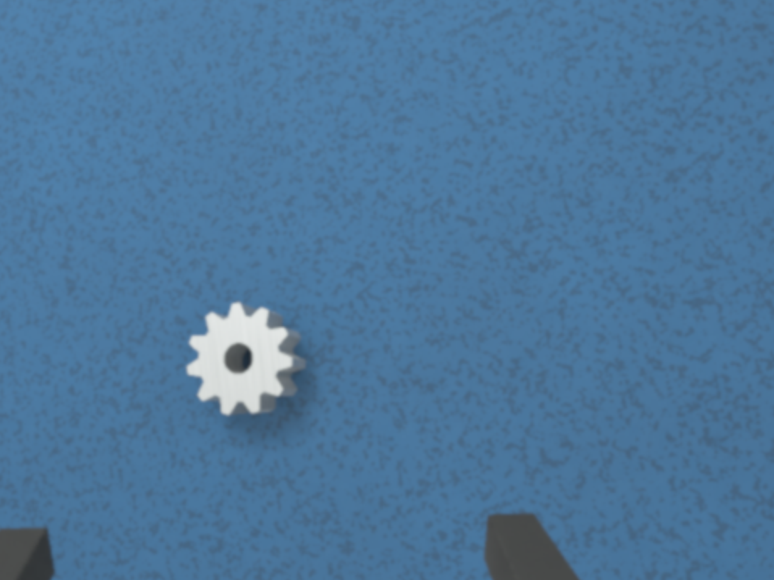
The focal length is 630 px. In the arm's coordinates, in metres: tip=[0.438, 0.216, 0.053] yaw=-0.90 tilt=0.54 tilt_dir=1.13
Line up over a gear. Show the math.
Gear: pixel (230, 354)
Going straight down, the gripper lands at: (365, 472)
Gap right in the image: about -0.044 m
Gap up in the image: about 0.040 m
Image right, in the arm's axes = (cos(yaw), sin(yaw)) = (cos(-0.90), sin(-0.90)) = (0.622, -0.783)
Image up, in the arm's axes = (-sin(yaw), cos(yaw)) = (0.783, 0.622)
Move = gap right * image right + gap up * image up = -0.044 * (0.622, -0.783) + 0.040 * (0.783, 0.622) = (0.004, 0.059) m
Target = tip + move = (0.438, 0.216) + (0.004, 0.059) = (0.442, 0.275) m
Distance to move = sqrt(0.004^2 + 0.059^2) = 0.059 m
Lined up already (within 0.02 m)? 0.059 >= 0.02, so no
